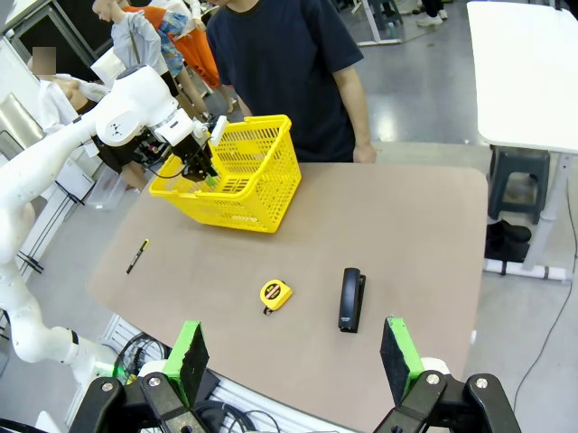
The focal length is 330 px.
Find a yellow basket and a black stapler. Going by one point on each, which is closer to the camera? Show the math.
Yellow basket: pixel (249, 196), depth ≈ 64.8 cm
Black stapler: pixel (354, 281), depth ≈ 58.6 cm
Compare the depths: 58.6 < 64.8
Answer: black stapler
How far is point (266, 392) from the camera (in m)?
0.575
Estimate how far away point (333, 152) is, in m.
1.059
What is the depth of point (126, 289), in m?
0.916
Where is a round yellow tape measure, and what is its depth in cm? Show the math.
Pixel: (275, 292)
Edges: (265, 304), (284, 283)
Size in pixels = √((284 − 265)² + (304 − 283)²) = 28 px
Physical size ≈ 6.0 cm
Distance = focal length × physical size ÷ size in pixels = 330 × 6.0 ÷ 28 = 70.7 cm
